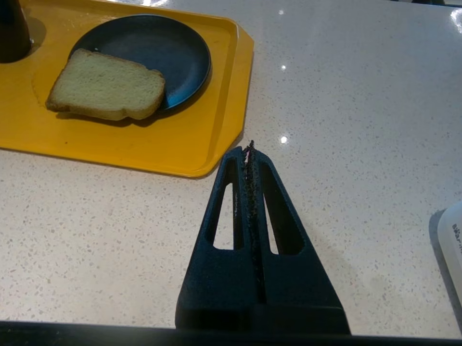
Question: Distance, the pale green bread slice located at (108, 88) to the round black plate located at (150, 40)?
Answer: about 133 mm

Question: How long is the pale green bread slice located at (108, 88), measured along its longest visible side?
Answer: about 139 mm

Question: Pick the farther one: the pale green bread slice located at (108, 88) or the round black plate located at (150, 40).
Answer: the round black plate

